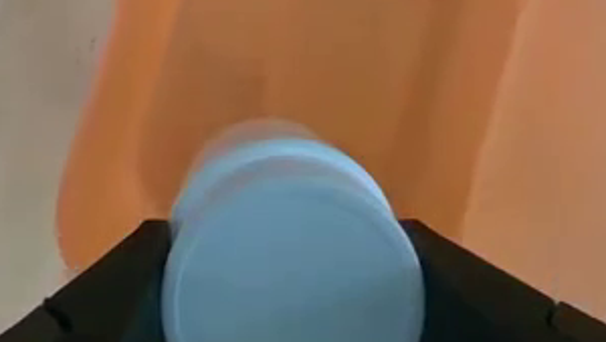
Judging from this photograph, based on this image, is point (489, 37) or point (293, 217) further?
point (489, 37)

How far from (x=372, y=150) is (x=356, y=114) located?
0.013 m

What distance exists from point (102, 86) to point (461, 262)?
0.466 ft

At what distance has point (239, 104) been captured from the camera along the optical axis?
0.683 ft

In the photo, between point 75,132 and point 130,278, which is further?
point 75,132

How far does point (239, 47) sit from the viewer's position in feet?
0.678

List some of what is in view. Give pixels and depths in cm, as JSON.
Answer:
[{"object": "white pill bottle", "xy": [293, 276], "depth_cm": 9.0}]

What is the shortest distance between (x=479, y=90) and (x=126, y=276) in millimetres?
165

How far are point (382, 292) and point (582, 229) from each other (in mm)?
162

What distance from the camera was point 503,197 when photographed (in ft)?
0.739

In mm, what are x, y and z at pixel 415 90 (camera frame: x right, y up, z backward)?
(35, 26, -217)

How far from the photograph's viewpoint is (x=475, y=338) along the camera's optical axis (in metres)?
0.081

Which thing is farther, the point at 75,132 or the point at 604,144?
the point at 604,144

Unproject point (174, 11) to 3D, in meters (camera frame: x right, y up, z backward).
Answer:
(-0.041, 0.050, -0.202)

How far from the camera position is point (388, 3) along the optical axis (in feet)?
0.701

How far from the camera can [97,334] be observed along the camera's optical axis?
66mm

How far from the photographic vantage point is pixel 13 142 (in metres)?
0.197

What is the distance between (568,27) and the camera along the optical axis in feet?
0.736
